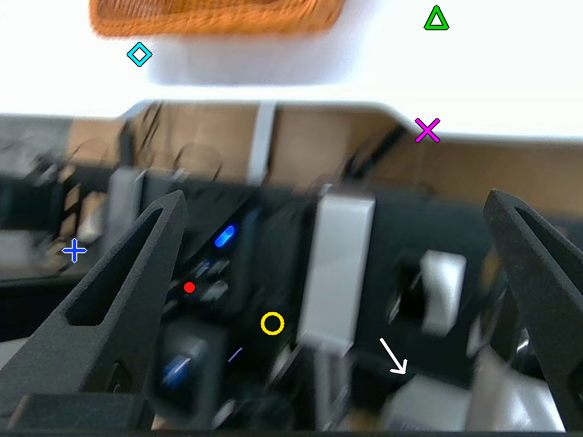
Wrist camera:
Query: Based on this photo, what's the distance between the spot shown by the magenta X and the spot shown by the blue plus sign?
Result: Roughly 46.7 centimetres in a straight line.
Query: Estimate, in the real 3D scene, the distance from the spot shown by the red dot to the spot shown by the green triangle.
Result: Approximately 34.1 centimetres.
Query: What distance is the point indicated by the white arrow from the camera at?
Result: I'd estimate 29.8 centimetres.
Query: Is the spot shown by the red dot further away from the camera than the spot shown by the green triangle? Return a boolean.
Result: true
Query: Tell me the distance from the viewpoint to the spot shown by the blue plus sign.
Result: The depth is 52.8 centimetres.
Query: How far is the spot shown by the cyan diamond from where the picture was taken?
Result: I'd say 51.2 centimetres.
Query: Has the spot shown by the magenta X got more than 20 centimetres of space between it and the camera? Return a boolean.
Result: true
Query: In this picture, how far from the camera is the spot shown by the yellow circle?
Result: 35.9 centimetres from the camera.
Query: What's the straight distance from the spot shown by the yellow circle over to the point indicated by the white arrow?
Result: That's roughly 12.2 centimetres.
